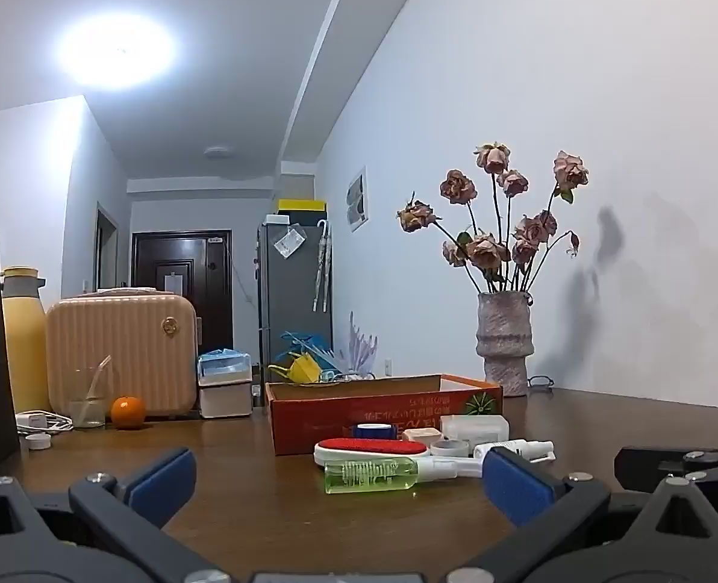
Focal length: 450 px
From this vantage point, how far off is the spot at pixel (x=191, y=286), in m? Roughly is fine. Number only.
4.8

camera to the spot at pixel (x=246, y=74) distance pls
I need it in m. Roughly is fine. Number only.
2.8

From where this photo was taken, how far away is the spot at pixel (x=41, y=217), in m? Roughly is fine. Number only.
2.5

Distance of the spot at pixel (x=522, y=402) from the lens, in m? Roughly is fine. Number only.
0.8

